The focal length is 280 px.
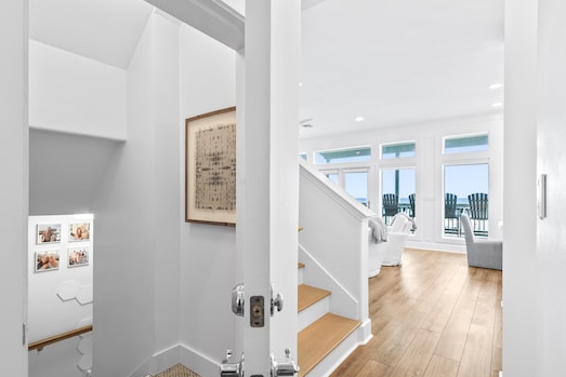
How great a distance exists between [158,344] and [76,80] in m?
2.09

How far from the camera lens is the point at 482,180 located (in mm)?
6045

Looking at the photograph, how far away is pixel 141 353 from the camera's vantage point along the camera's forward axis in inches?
84.8

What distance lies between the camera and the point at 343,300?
7.71ft

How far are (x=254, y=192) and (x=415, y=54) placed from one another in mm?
3746

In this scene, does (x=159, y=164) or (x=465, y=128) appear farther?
(x=465, y=128)

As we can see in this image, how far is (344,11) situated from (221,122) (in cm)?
169

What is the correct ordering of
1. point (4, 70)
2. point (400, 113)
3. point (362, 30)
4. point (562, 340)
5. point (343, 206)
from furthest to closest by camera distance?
1. point (400, 113)
2. point (362, 30)
3. point (343, 206)
4. point (4, 70)
5. point (562, 340)

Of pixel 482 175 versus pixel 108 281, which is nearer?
pixel 108 281

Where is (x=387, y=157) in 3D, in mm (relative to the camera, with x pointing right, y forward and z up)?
(2722, 7237, 800)

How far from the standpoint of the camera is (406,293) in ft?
11.1

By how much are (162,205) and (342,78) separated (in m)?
3.25

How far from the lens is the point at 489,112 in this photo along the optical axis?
5842 mm

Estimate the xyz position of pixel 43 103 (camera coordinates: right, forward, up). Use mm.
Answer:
(-1713, 1974, 607)

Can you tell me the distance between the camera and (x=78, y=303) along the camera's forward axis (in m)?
4.38

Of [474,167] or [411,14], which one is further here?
[474,167]

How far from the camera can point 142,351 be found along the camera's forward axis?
2138 millimetres

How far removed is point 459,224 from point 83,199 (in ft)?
22.9

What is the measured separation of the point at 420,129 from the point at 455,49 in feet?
11.7

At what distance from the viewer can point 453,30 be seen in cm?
295

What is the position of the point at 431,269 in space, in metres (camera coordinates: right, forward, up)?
(2.44, 4.54, -1.35)

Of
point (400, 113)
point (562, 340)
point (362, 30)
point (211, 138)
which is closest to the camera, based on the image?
point (562, 340)

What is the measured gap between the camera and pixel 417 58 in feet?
11.7
